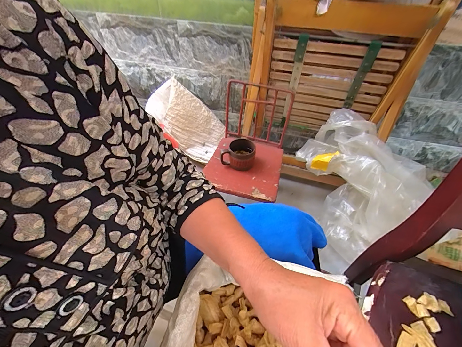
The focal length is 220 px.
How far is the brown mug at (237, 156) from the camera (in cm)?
80.1
